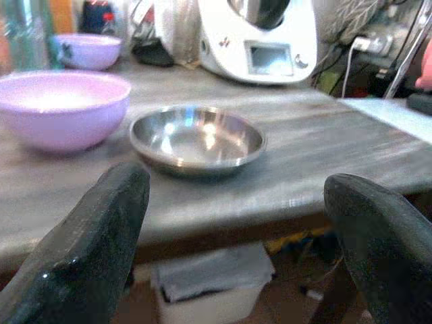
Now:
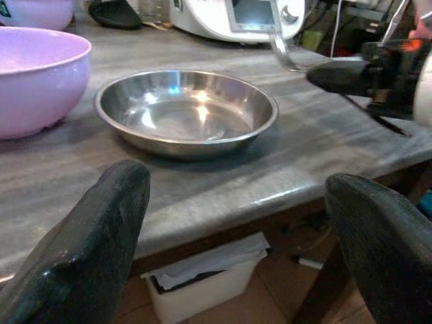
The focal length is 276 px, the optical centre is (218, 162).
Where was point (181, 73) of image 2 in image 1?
[195, 111]
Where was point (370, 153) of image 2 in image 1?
hidden
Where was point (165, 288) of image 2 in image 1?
[172, 300]
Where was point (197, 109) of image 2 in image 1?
[205, 138]
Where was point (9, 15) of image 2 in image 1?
[70, 58]
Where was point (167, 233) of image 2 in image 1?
[168, 226]
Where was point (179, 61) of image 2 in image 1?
[201, 97]
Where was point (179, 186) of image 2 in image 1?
[182, 196]
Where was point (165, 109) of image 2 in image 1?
[179, 138]
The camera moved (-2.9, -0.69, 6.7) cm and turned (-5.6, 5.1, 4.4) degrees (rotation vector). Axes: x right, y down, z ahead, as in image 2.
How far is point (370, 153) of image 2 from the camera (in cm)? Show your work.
Match in image 1: hidden, so can't triangulate
Depth by eye ~ 25.7 cm
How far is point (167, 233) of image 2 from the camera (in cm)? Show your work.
Match in image 1: (168, 226)
Lens distortion: small
Without the rotation = (168, 226) rotated by (5.6, -5.1, -4.4) degrees = (147, 204)
Shift in y = 204 - 233 = -29 px
Pixels from centre = 204 - 162 = 42 px
Depth = (focal length * move down - pixels from centre * move ahead) / shift = (276 * (-0.69) - 42 * 6.7) / (-29) = (-190.44 - 281.4) / (-29) = -471.84 / (-29) = 16.3 cm
